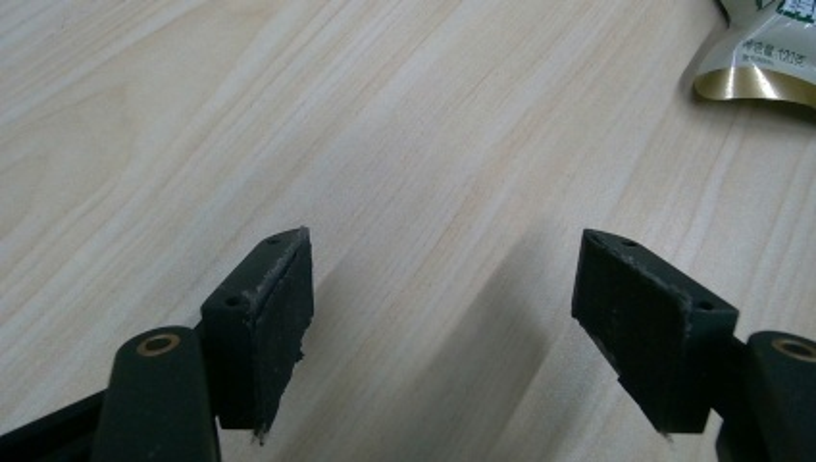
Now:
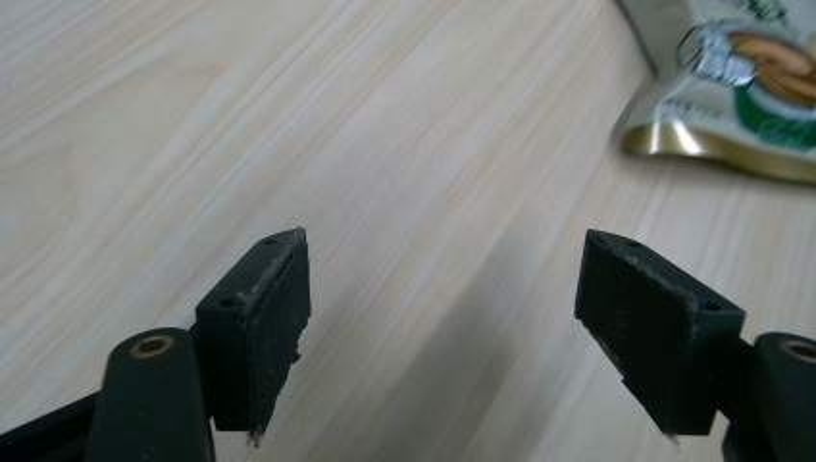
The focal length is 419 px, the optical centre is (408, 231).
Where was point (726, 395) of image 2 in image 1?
on the gripper
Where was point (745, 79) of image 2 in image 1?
out of view
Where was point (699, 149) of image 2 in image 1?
[779, 94]
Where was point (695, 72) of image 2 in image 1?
[781, 10]
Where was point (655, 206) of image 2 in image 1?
[726, 157]
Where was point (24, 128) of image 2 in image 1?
[80, 66]
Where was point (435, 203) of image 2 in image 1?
[498, 148]
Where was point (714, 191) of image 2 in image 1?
[791, 142]
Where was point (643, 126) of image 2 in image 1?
[717, 71]
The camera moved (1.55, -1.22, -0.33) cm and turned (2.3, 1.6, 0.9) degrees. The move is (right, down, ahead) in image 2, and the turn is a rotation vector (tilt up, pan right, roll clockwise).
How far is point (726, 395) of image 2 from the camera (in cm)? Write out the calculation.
Match in image 1: it moves with the camera, so can't triangulate
Depth by eye ≈ 6.5 cm
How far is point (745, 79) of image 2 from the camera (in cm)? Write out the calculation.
Match in image 1: out of view, so can't triangulate
Depth by eye ≈ 14.6 cm
